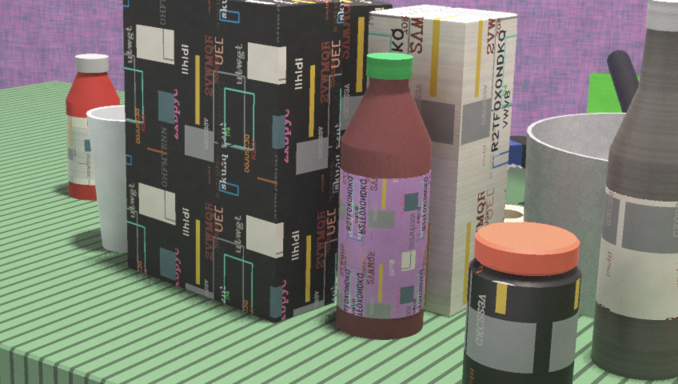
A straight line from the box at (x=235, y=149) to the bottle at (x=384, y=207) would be 0.116 m long.
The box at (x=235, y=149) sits 0.800 m from the camera.
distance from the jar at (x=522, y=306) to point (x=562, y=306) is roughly 0.024 m
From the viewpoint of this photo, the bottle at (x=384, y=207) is 0.756 m away.
